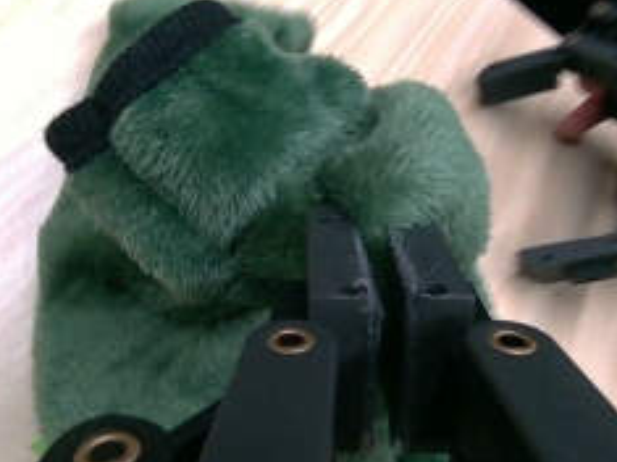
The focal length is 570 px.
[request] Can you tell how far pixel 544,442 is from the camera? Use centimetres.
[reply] I'd estimate 5.6 centimetres.
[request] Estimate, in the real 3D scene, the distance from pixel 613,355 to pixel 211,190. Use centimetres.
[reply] Roughly 21.4 centimetres.
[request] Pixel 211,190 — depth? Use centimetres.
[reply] 11.9 centimetres.
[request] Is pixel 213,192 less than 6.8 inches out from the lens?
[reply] yes
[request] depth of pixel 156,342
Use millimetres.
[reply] 134 millimetres from the camera.
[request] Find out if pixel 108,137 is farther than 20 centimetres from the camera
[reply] no
